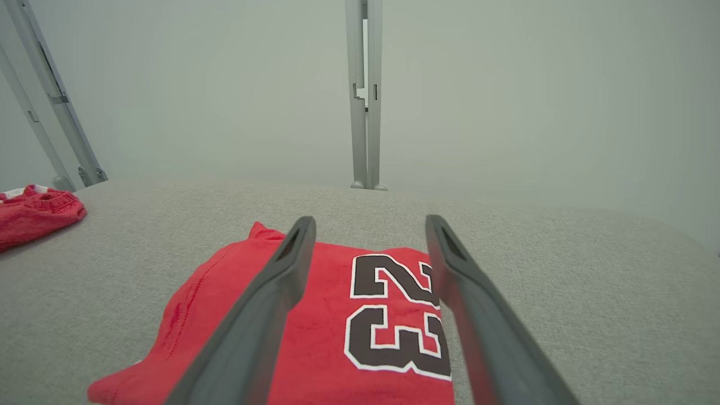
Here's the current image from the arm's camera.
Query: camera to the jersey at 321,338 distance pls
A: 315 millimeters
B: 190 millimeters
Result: B: 190 millimeters
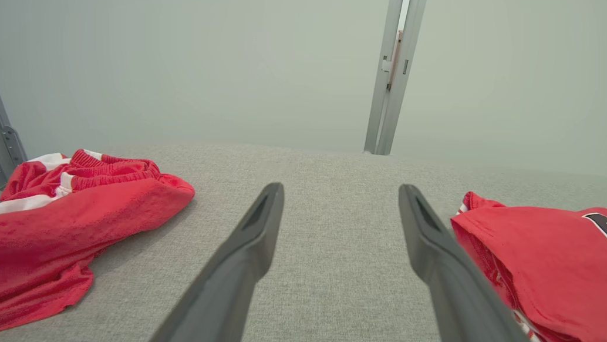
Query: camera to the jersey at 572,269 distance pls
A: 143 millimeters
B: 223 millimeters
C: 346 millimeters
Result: B: 223 millimeters
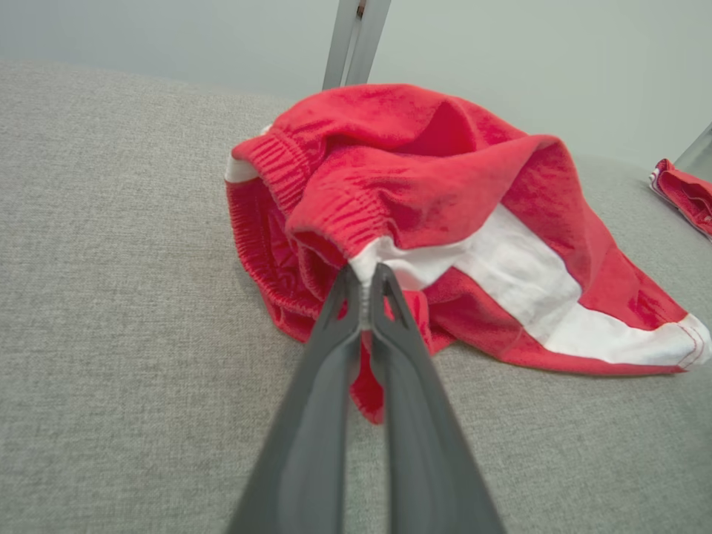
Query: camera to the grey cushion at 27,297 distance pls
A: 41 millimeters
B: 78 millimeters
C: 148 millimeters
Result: C: 148 millimeters
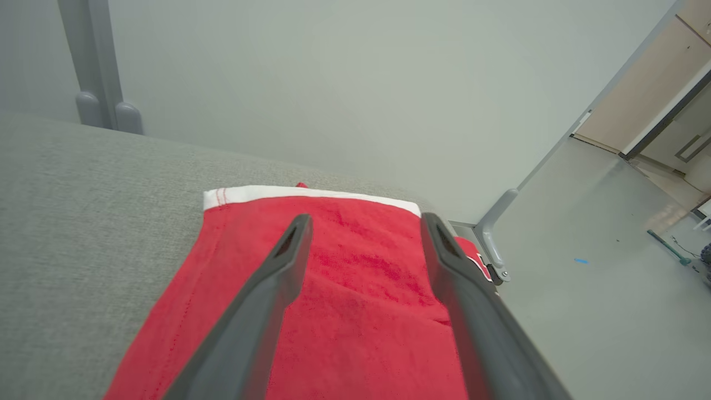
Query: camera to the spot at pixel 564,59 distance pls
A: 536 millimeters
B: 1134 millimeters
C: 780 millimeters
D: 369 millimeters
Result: A: 536 millimeters
